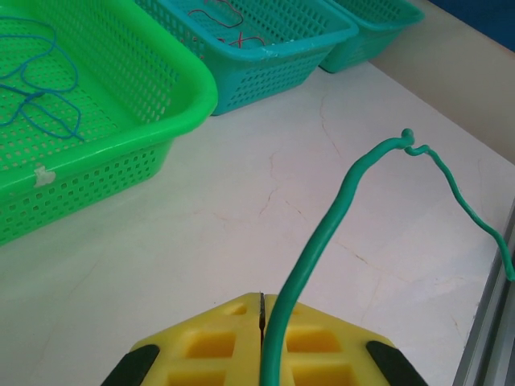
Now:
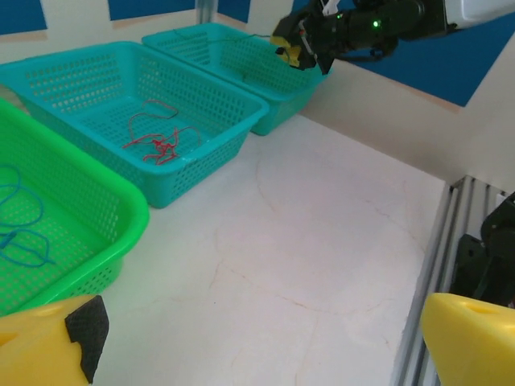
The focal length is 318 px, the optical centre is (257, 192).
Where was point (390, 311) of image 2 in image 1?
[461, 291]
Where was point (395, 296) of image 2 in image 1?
[466, 276]
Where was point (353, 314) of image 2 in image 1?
[420, 284]
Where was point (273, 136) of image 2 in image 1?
[341, 76]
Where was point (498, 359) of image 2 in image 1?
on the gripper
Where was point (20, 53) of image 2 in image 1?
out of view
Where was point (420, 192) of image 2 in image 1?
[496, 175]
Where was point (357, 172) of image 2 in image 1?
[430, 137]
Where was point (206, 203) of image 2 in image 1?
[263, 123]
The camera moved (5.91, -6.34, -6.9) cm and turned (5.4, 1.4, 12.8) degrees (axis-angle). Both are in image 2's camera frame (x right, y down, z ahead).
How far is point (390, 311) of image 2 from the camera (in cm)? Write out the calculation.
Same point in image 1: (461, 291)
Lens distortion: small
With the camera's turn undone = (461, 291) rotated by (-5.4, -1.4, -12.8) degrees = (476, 275)
Disparity in x = 476 − 390 = 86 px
Pixels from centre = 476 − 257 = 219 px
Depth = (focal length × move right − pixels from centre × move ahead) / disparity = (318 × 5.91 − 219 × (-6.9)) / 86 = (1879.38 − (-1511.1)) / 86 = 3390.48 / 86 = 39.4 cm
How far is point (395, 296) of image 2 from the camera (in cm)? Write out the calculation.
Same point in image 1: (466, 276)
Lens distortion: small
With the camera's turn undone = (466, 276) rotated by (-5.4, -1.4, -12.8) degrees = (476, 258)
Disparity in x = 476 − 395 = 81 px
Pixels from centre = 476 − 257 = 219 px
Depth = (focal length × move right − pixels from centre × move ahead) / disparity = (318 × 5.91 − 219 × (-6.9)) / 81 = (1879.38 − (-1511.1)) / 81 = 3390.48 / 81 = 41.9 cm
